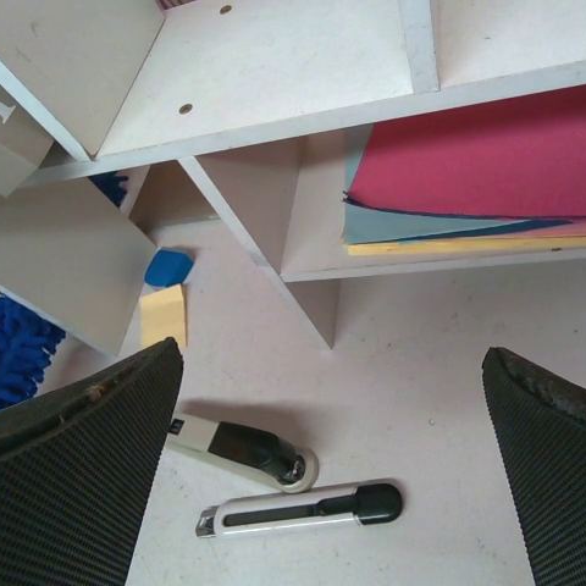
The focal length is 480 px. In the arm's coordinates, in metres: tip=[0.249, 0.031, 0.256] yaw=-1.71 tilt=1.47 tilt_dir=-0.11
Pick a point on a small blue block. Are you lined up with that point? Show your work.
Small blue block: at (171, 265)
Going straight down, the gripper lands at: (439, 507)
Offset right in the image ≈ -0.268 m
Offset up in the image ≈ 0.261 m
Image right, in the arm's axes = (cos(yaw), sin(yaw)) = (cos(-1.71), sin(-1.71)) = (-0.139, -0.990)
Image up, in the arm's axes = (-sin(yaw), cos(yaw)) = (0.990, -0.139)
Move = offset right × image right + offset up × image up = -0.268 × (-0.139, -0.990) + 0.261 × (0.990, -0.139) = (0.296, 0.229) m
Target = tip + move = (0.249, 0.031) + (0.296, 0.229) = (0.545, 0.260) m
Distance to move = √(0.296² + 0.229²) = 0.374 m
Lined up (within 0.02 m)? 0.374 ≥ 0.02, so no
